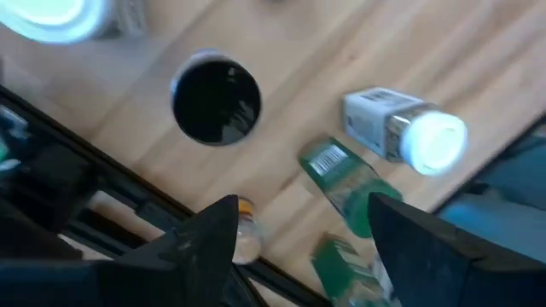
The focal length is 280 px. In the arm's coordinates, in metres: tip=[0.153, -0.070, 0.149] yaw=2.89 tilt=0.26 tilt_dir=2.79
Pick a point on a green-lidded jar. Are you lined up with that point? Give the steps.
Green-lidded jar: pixel (343, 182)
Spot straight below the gripper: (241, 113)
Offset right in the image: about 0.066 m
Offset up in the image: about -0.040 m
Image right, in the arm's axes = (cos(yaw), sin(yaw)) = (cos(2.89), sin(2.89)) = (-0.969, 0.249)
Image up, in the arm's axes = (-sin(yaw), cos(yaw)) = (-0.249, -0.969)
Move = offset right * image right + offset up * image up = 0.066 * (-0.969, 0.249) + (-0.040) * (-0.249, -0.969) = (-0.054, 0.055) m
Goal = tip + move = (0.153, -0.070) + (-0.054, 0.055) = (0.099, -0.015) m
Distance to move = sqrt((-0.054)^2 + 0.055^2) = 0.077 m
Lined up (within 0.02 m)? 0.077 >= 0.02, so no
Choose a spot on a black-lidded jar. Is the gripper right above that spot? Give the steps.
Black-lidded jar: pixel (216, 100)
Spot straight below the gripper: (241, 113)
Offset right in the image: about -0.027 m
Offset up in the image: about 0.033 m
Image right, in the arm's axes = (cos(yaw), sin(yaw)) = (cos(2.89), sin(2.89)) = (-0.969, 0.249)
Image up, in the arm's axes = (-sin(yaw), cos(yaw)) = (-0.249, -0.969)
Move = offset right * image right + offset up * image up = -0.027 * (-0.969, 0.249) + 0.033 * (-0.249, -0.969) = (0.018, -0.039) m
Goal = tip + move = (0.153, -0.070) + (0.018, -0.039) = (0.171, -0.109) m
Distance to move = sqrt(0.018^2 + (-0.039)^2) = 0.043 m
Lined up (within 0.02 m)? 0.043 >= 0.02, so no
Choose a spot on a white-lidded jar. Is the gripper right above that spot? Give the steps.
White-lidded jar: pixel (406, 136)
Spot straight below the gripper: (241, 113)
Offset right in the image: about 0.099 m
Offset up in the image: about 0.001 m
Image right, in the arm's axes = (cos(yaw), sin(yaw)) = (cos(2.89), sin(2.89)) = (-0.969, 0.249)
Image up, in the arm's axes = (-sin(yaw), cos(yaw)) = (-0.249, -0.969)
Move = offset right * image right + offset up * image up = 0.099 * (-0.969, 0.249) + 0.001 * (-0.249, -0.969) = (-0.096, 0.024) m
Goal = tip + move = (0.153, -0.070) + (-0.096, 0.024) = (0.057, -0.046) m
Distance to move = sqrt((-0.096)^2 + 0.024^2) = 0.099 m
Lined up (within 0.02 m)? 0.099 >= 0.02, so no
